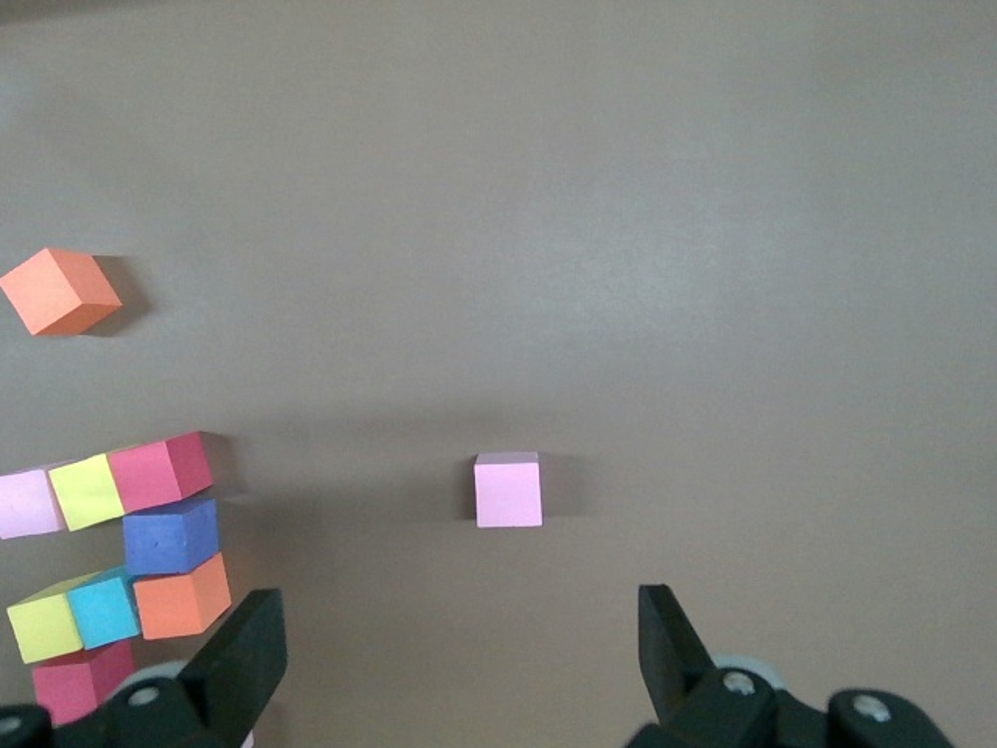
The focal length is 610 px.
Q: How far laterally do the gripper fingers have to travel to be aligned with the pink block seen at column 507, row 476? Give it in cm.
A: Right: 1.9 cm
Q: After going 30 cm forward, am I still short of the pink block seen at column 507, row 476?
A: Yes
